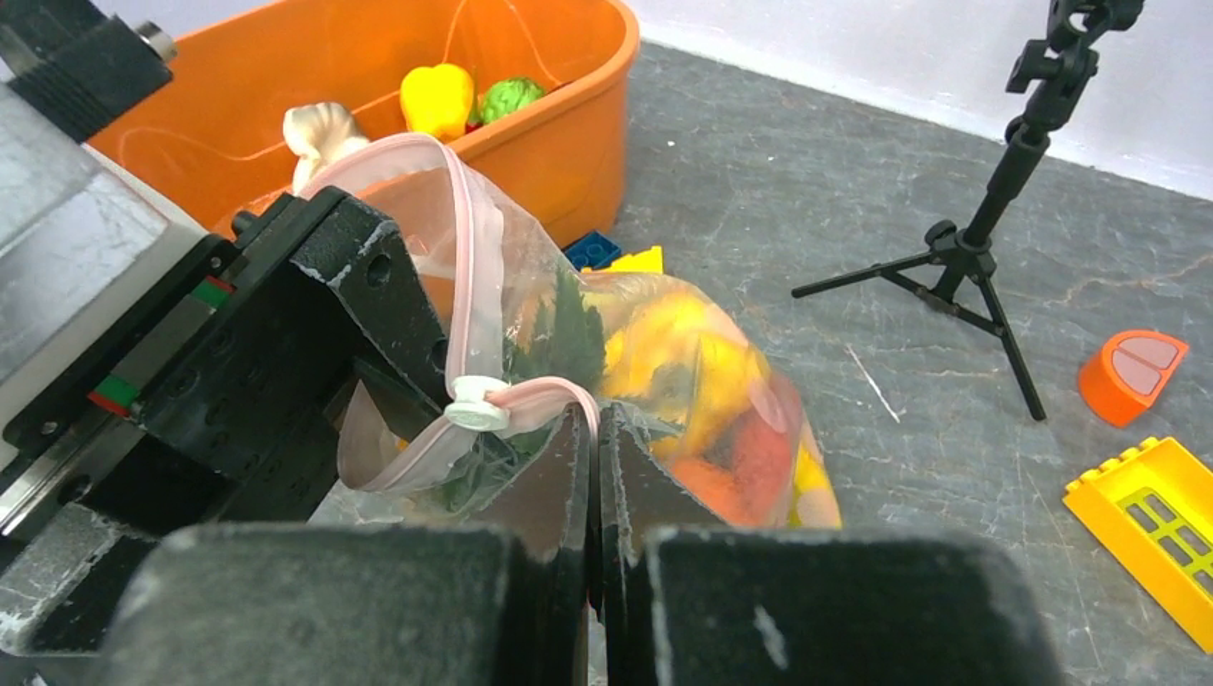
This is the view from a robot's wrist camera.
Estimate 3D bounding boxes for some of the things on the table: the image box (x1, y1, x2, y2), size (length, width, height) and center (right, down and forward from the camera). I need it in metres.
orange toy block: [1079, 330, 1189, 429]; [0.065, 0.039, 0.033]; [0.344, 0.023, 0.412] m

